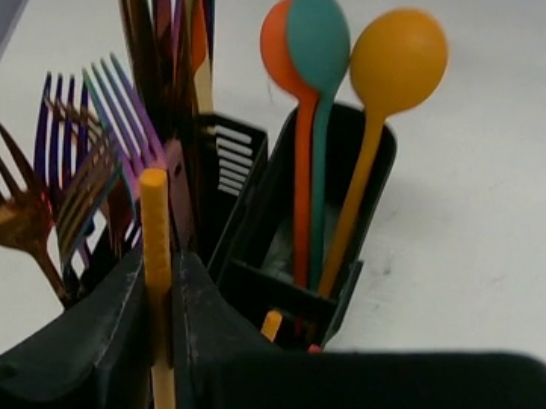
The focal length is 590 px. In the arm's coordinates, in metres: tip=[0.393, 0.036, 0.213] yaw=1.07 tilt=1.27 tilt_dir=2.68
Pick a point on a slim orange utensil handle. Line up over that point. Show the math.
Slim orange utensil handle: pixel (155, 220)
Spot straight below the gripper: (164, 262)
Offset right in the picture ≈ 0.005 m
Offset up in the picture ≈ -0.004 m
Picture right, in the arm's axes = (cos(yaw), sin(yaw)) = (cos(1.07), sin(1.07)) = (0.480, 0.877)
Picture up, in the arm's axes = (-sin(yaw), cos(yaw)) = (-0.877, 0.480)
Move = offset right * picture right + offset up * picture up = 0.005 * (0.480, 0.877) + (-0.004) * (-0.877, 0.480) = (0.006, 0.002) m
Goal = tip + move = (0.393, 0.036) + (0.006, 0.002) = (0.399, 0.038) m
Distance to move = sqrt(0.006^2 + 0.002^2) = 0.006 m
Lined up to begin with (within 0.02 m)? 0.006 < 0.02, so yes
